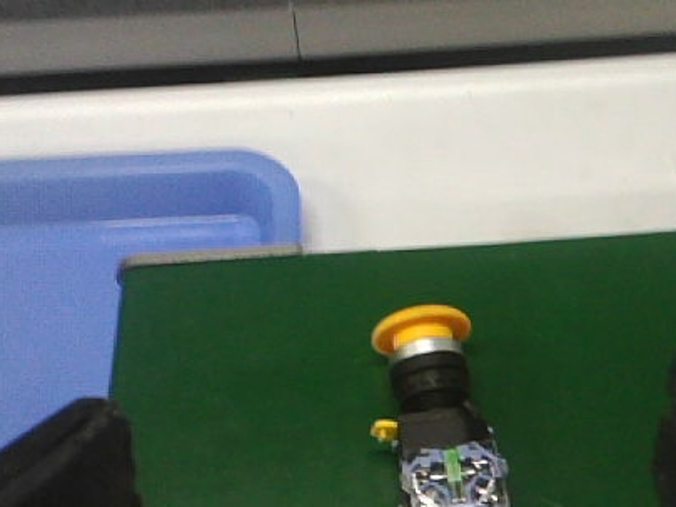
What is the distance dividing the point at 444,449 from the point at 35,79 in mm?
360

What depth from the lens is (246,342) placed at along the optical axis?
0.335m

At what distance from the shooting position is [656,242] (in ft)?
1.142

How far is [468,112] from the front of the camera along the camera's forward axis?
491 mm

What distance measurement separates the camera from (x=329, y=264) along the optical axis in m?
0.353

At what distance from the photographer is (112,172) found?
434 millimetres

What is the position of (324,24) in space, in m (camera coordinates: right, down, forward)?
(-0.008, -0.134, 0.481)

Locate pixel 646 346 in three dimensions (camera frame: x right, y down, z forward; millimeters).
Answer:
(124, 37, 322)

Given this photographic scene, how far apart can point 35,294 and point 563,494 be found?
282 mm

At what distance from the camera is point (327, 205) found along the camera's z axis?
456 mm

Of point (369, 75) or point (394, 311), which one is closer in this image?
point (394, 311)

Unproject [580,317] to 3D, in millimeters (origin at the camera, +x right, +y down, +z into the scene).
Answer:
(99, 26, 331)

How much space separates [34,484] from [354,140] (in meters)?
0.409

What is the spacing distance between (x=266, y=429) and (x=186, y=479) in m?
0.033

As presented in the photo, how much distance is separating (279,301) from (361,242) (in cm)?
10.6

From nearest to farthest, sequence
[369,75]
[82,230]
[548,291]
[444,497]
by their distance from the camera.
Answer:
[444,497]
[548,291]
[82,230]
[369,75]

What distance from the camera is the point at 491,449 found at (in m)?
0.283

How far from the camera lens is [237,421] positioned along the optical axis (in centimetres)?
31.7

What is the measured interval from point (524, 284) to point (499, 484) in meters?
0.095

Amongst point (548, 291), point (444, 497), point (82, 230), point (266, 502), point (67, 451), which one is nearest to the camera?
point (67, 451)

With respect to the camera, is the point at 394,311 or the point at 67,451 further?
the point at 394,311

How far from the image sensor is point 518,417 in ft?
1.013

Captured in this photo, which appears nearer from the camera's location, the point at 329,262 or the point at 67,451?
the point at 67,451
